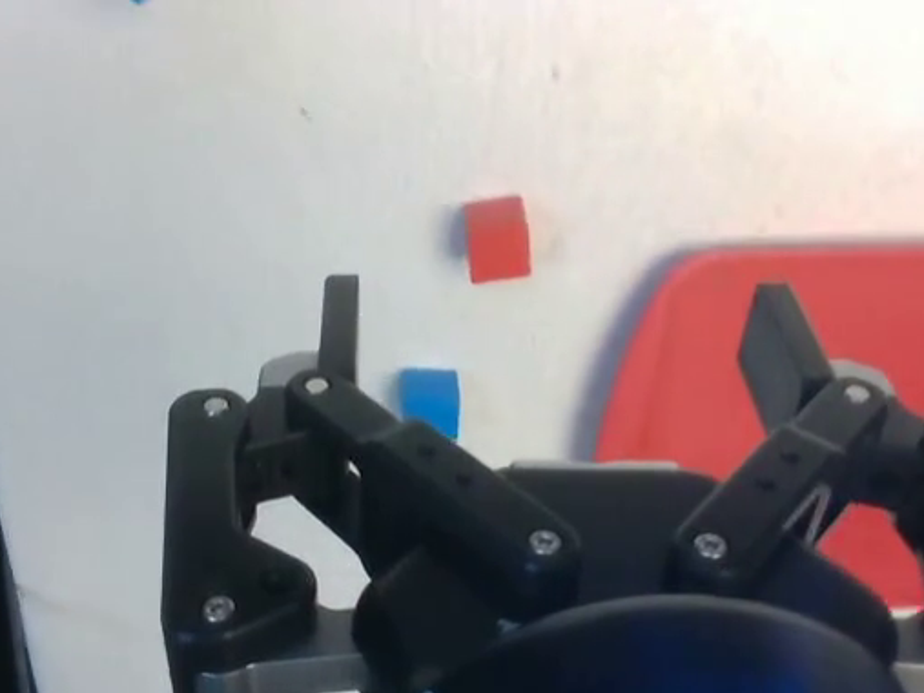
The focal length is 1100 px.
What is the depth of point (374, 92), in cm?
50.0
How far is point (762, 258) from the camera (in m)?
0.554
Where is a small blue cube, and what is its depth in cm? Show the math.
Pixel: (431, 396)
Edge pixels: (396, 403), (460, 403)
Apparent size = 460 - 396 = 64 px
True size ≈ 3.5 cm
Distance from the camera = focal length * true size / apparent size = 1100 * 3.5 / 64 = 60.2 cm
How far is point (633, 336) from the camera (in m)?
0.565
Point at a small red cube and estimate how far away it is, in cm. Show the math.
Pixel: (496, 237)
Edge pixels: (494, 199), (502, 279)
Apparent size = sqrt((502 - 494)^2 + (279 - 199)^2) = 80 px
True size ≈ 3.8 cm
Distance from the camera = focal length * true size / apparent size = 1100 * 3.8 / 80 = 52.2 cm
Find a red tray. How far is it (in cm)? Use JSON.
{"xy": [903, 301], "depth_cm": 57.3}
